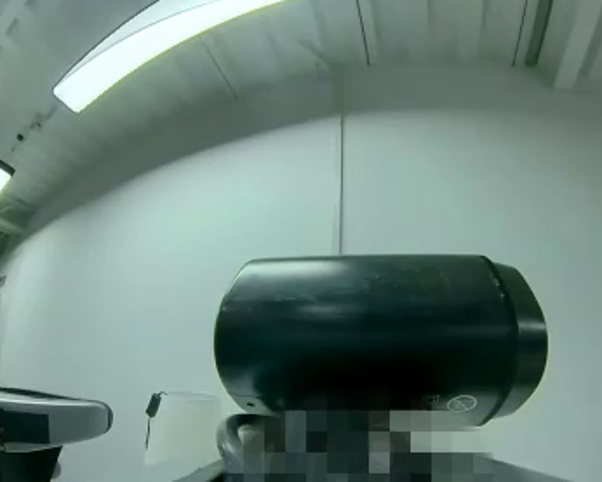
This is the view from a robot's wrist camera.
Prompt: camera distance: point [397, 334] less than point [364, 79]?
Response: yes

Prompt: I'd like to know how much farther point [404, 134] is than point [279, 376] from where the camera is. Report lengths in centimeters. A rough figure will do. Say it as you would aloud.
Response: eighty-two centimetres

Prompt: If you measured straight from point [336, 246] to point [267, 324] with a ruler, what would you get in centimeters? A rough figure will do. Say it as you would aloud.
Response: sixty-nine centimetres

Prompt: From the camera's point of view, is point [451, 162] or point [267, 324] farther away?
Response: point [451, 162]

